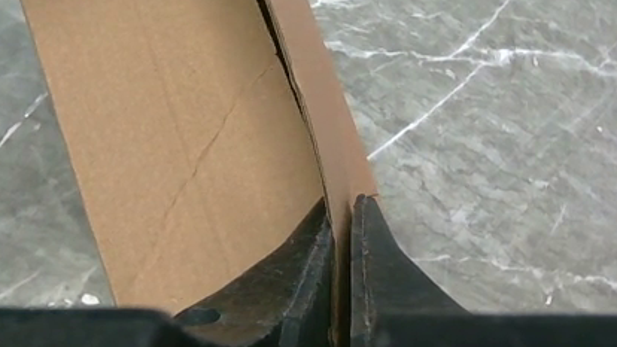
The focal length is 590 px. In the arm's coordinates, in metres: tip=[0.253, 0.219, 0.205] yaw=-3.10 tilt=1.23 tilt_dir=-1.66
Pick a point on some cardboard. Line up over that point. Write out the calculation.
Cardboard: at (204, 145)
Spot straight below the gripper: (228, 280)
Gap right in the picture ≈ -0.034 m
Gap up in the picture ≈ 0.018 m
Picture right, in the arm's axes = (cos(yaw), sin(yaw)) = (cos(-3.10), sin(-3.10)) = (-0.999, -0.042)
Picture up, in the arm's axes = (-sin(yaw), cos(yaw)) = (0.042, -0.999)
Move = gap right × picture right + gap up × picture up = -0.034 × (-0.999, -0.042) + 0.018 × (0.042, -0.999) = (0.035, -0.017) m
New position = tip + move = (0.253, 0.219) + (0.035, -0.017) = (0.288, 0.202) m
Distance to move = √(0.035² + (-0.017)²) = 0.039 m
Lined up before the move (within 0.02 m)? 0.039 ≥ 0.02, so no
